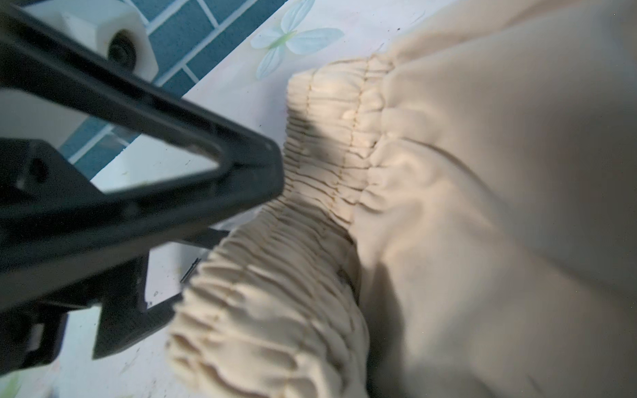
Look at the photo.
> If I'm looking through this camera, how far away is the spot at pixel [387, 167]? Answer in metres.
Around 0.073 m.
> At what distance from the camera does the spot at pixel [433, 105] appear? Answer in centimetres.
Around 7.0 cm.
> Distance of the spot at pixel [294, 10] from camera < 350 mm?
Yes.
